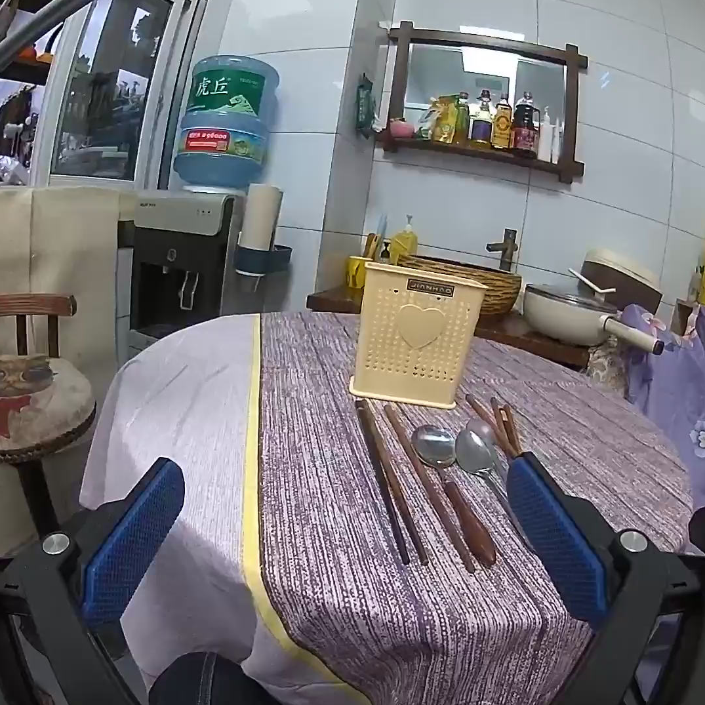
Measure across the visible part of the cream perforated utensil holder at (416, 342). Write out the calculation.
True span ≈ 12.9 cm
Opposite edges: (360, 328), (469, 345)
Apparent span = √((469 − 360)² + (345 − 328)²) = 110 px
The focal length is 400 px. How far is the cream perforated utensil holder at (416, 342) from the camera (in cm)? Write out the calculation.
Distance from the camera = focal length × true span / apparent span = 400 × 12.9 / 110 = 46.9 cm
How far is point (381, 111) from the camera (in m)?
1.350
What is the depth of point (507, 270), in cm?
128.9
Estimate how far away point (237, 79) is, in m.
0.873
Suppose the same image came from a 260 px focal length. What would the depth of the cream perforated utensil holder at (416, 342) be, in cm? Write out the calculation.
Distance from the camera = focal length × true span / apparent span = 260 × 12.9 / 110 = 30.5 cm
